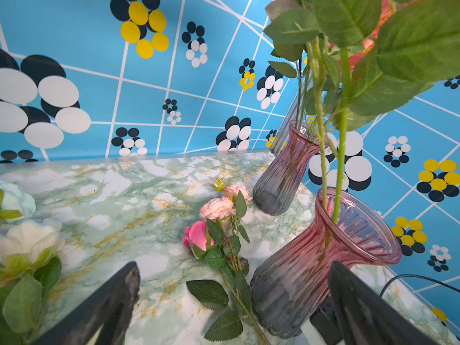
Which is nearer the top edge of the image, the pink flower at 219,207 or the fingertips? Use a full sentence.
The pink flower at 219,207 is nearer the top of the image than the fingertips.

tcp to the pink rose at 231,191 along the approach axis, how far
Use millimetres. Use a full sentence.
Measured along the approach axis, the fingertips are short of the pink rose at 231,191 by 307 millimetres.

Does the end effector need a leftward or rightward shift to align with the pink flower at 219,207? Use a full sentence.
Aligning the TCP with the pink flower at 219,207 requires a shift to the left.

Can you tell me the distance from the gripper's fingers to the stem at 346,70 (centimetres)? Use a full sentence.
Measured from the fingertips, the stem at 346,70 is 14.0 centimetres away.

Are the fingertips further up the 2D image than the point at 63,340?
Yes.

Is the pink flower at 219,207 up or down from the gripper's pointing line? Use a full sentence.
In the tool frame, the vertical direction toward the pink flower at 219,207 is down.

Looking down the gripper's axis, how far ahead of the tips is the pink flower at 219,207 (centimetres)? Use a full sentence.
The axial distance from the jaws to the pink flower at 219,207 is 24.7 centimetres.

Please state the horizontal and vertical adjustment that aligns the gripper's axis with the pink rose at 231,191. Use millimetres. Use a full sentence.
Aligning the claw with the pink rose at 231,191 in gripper coordinates takes 4 millimetres to the right and 168 millimetres down.

